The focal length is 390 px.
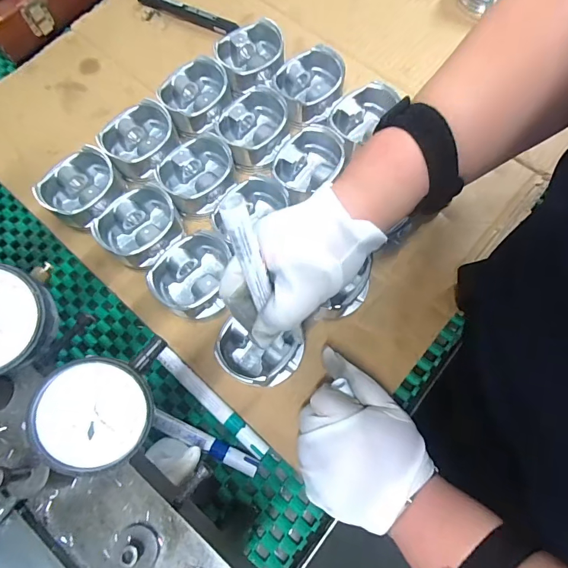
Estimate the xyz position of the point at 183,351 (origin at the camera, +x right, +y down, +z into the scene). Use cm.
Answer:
(-9.5, 6.4, 37.0)

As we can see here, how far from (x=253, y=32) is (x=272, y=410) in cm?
41.5

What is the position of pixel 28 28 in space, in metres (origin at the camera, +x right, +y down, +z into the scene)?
(-0.318, -0.318, 0.485)

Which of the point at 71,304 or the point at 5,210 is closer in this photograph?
the point at 71,304

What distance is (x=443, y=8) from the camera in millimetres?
503

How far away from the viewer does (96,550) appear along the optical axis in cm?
20.1

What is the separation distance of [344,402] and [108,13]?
56.5cm

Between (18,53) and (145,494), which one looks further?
(18,53)

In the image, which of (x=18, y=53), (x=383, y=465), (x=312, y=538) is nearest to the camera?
(x=383, y=465)

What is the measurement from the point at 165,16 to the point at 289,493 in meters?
0.574

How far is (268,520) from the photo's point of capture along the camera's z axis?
0.333 m

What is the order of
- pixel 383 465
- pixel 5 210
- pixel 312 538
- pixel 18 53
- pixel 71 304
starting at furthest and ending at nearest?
1. pixel 18 53
2. pixel 5 210
3. pixel 71 304
4. pixel 312 538
5. pixel 383 465

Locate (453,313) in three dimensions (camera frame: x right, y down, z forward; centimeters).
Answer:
(16.1, 2.8, 36.9)

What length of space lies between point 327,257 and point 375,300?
16.1 cm

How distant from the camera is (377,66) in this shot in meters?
0.462

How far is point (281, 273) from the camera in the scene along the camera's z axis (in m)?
0.244

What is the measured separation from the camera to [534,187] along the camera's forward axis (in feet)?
1.340

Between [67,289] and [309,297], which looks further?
[67,289]

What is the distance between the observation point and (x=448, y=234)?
0.401 metres

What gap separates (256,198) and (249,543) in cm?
31.4

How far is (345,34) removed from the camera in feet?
1.569

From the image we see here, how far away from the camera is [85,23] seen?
508 mm

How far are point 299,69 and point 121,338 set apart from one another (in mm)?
336
